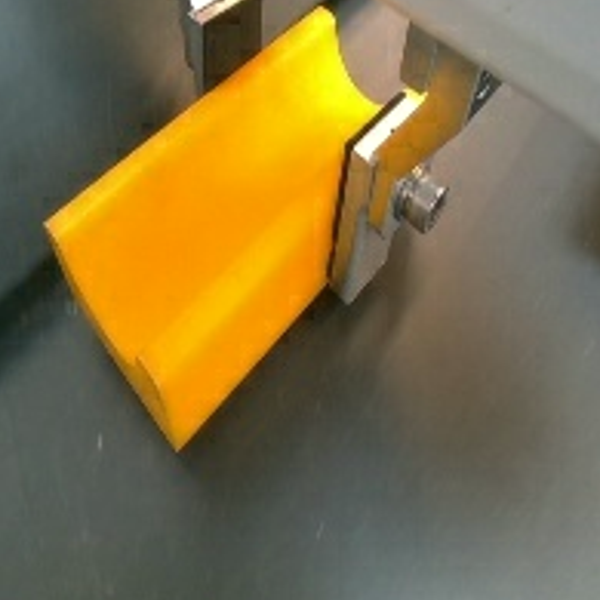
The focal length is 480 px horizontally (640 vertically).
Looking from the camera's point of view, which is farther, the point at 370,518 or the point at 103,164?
the point at 103,164

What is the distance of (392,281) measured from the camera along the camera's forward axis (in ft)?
0.496

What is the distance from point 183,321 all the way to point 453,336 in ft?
0.266

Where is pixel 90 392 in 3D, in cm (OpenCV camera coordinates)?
(-5.8, 1.9, 12.9)

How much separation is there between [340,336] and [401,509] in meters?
0.040

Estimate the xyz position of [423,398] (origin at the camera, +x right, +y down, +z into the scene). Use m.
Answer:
(0.033, 0.020, 0.133)

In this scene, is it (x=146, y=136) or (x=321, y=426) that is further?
(x=146, y=136)

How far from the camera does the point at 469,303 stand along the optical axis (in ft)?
0.487

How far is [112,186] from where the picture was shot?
108mm

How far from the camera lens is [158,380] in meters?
0.094

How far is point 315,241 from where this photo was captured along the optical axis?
0.119 m

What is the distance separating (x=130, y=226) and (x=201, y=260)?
17 millimetres

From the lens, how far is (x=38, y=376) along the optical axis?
13.1 centimetres

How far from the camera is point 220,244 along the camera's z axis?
0.114 meters

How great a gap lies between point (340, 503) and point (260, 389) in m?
0.031

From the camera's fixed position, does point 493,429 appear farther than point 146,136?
No

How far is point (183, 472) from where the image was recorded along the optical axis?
12.0 cm

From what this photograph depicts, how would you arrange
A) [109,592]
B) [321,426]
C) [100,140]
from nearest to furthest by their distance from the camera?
[109,592], [321,426], [100,140]

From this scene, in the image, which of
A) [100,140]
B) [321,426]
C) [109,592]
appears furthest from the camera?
[100,140]

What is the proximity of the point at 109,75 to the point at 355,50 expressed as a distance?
10.5cm

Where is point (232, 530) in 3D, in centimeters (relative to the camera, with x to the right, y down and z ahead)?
(-1.6, 4.2, 11.5)

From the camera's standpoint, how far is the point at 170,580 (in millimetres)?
109

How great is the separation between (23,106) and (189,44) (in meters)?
0.053
